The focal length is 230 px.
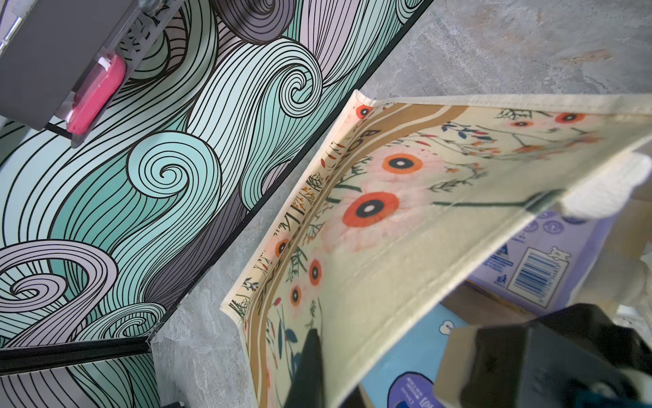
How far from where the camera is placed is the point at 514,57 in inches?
14.76

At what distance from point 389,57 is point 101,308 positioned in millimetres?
806

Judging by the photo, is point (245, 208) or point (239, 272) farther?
point (245, 208)

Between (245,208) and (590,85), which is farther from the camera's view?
(245,208)

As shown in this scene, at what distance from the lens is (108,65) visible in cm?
19.2

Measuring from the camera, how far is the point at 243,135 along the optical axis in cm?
46.1

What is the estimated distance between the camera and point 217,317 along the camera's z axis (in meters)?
0.502

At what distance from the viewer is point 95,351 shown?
52.1 cm

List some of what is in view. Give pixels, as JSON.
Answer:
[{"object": "canvas bag", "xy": [405, 219]}]

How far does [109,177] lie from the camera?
14.55 inches

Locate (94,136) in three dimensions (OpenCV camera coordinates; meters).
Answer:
(-0.330, -0.097, 0.331)

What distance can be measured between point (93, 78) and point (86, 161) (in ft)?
0.728

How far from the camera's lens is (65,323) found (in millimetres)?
466

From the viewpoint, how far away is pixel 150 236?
0.468 meters

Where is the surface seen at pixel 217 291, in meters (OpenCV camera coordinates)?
(-0.239, 0.179, 0.524)

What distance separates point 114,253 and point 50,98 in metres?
0.364

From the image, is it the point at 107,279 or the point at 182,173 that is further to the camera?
the point at 107,279

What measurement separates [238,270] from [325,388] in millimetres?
490
